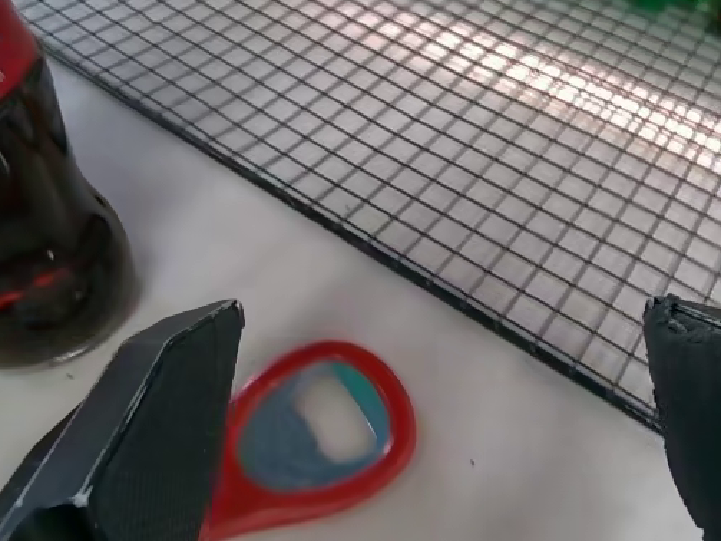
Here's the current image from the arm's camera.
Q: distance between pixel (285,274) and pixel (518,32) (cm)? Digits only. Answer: 18.1
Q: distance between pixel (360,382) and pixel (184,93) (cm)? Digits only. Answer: 14.6
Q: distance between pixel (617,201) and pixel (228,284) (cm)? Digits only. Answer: 14.7
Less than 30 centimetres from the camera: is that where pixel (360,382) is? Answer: Yes
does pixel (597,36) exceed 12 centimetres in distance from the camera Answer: Yes
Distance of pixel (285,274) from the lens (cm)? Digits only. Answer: 18.6
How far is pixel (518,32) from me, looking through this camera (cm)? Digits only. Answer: 27.6
